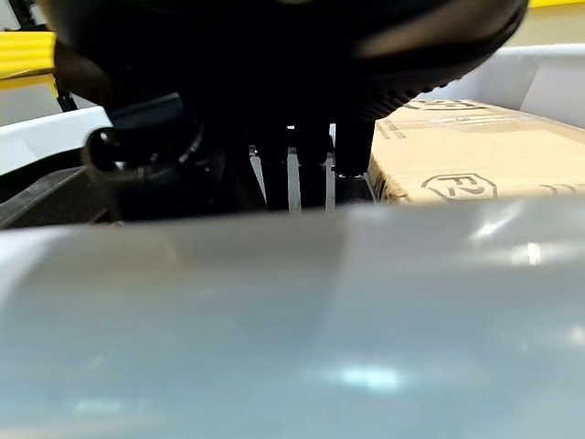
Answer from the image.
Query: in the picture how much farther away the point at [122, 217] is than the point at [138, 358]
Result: about 1.5 in
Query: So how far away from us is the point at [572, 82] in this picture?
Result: about 7.1 in
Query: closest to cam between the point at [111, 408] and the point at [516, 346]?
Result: the point at [111, 408]
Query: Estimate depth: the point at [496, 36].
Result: about 2.0 in
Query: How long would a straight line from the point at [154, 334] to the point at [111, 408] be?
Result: about 0.4 in
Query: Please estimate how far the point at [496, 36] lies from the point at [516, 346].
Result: about 2.8 in
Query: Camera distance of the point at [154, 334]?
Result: about 1.6 in
